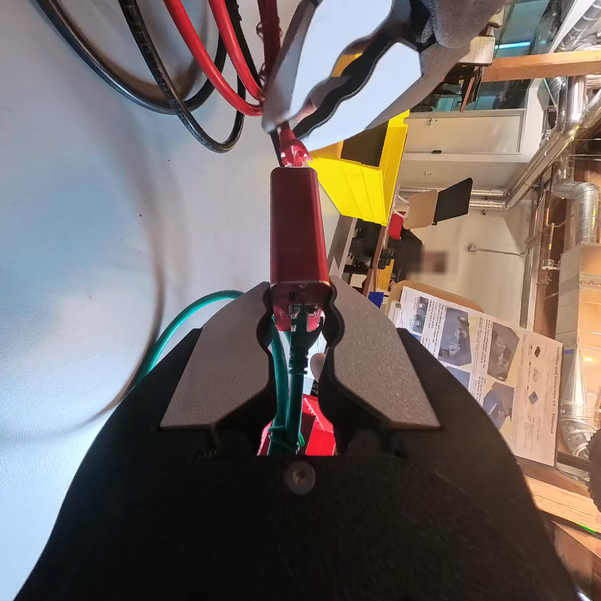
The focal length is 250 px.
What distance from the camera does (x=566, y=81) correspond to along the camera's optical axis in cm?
348.1

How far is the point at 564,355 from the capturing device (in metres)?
2.61

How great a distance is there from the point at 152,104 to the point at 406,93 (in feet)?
0.48

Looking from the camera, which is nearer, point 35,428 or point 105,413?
point 35,428

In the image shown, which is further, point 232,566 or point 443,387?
point 443,387

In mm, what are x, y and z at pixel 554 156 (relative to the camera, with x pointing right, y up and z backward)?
(3458, 1965, -3437)

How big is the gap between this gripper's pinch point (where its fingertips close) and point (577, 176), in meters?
5.55

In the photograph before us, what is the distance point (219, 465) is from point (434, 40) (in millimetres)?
219

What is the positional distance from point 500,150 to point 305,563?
627.5 cm

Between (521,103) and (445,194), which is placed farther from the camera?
(521,103)

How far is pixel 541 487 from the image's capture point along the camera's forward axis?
2.08 meters

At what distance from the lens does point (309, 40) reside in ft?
0.40

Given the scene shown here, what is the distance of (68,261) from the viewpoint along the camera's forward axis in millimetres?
116

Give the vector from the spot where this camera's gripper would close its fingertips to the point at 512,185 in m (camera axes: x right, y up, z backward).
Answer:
(3.806, 2.047, -4.374)

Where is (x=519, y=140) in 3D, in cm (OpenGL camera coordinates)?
(382.4, 280.1, -441.1)

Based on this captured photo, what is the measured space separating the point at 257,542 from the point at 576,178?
5.62 meters

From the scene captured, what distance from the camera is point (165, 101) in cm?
13.9

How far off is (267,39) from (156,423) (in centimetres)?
18.1

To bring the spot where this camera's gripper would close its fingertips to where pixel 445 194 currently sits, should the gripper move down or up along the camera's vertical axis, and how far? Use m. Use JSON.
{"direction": "up", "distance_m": 0.831}

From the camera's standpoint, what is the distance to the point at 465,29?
5.37 inches

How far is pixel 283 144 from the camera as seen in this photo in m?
0.14

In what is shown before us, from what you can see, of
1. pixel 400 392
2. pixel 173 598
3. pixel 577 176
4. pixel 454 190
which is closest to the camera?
pixel 173 598

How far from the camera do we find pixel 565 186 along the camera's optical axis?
3306 millimetres

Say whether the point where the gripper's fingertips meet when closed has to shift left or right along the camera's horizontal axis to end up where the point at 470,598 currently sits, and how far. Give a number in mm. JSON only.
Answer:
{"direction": "right", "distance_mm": 25}

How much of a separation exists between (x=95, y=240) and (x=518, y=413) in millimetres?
784

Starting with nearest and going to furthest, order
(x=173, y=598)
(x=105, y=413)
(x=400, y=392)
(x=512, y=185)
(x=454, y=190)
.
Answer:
(x=173, y=598)
(x=400, y=392)
(x=105, y=413)
(x=454, y=190)
(x=512, y=185)

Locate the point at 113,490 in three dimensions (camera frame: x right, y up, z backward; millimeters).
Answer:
(-38, -38, -51)
